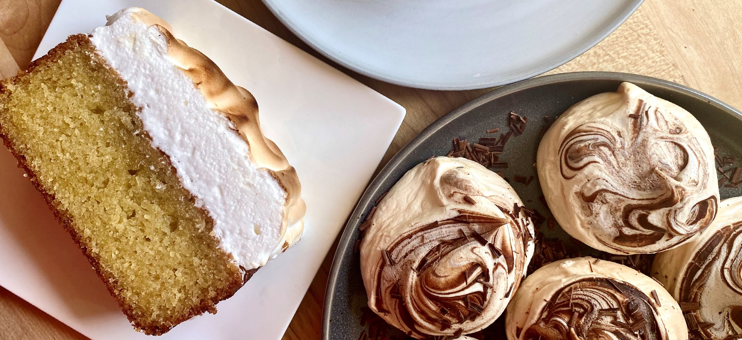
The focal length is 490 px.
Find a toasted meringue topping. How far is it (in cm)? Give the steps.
Position in the image: (206, 136)
Edges: (119, 12), (286, 247)
Size in the image = √((286 − 119)² + (247 − 12)²) = 288 px
Real size ≈ 12.4 cm
Depth = focal length × real size / size in the image = 490 × 12.4 / 288 = 21.1 cm
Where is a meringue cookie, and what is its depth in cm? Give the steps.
Position in the image: (629, 172)
Edges: (540, 144), (717, 201)
Size in the image = √((717 − 540)² + (201 − 144)²) = 186 px
Real size ≈ 8.3 cm
Depth = focal length × real size / size in the image = 490 × 8.3 / 186 = 21.9 cm
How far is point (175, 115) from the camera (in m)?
0.208
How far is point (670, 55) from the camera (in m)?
0.245
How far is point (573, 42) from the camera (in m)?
0.237
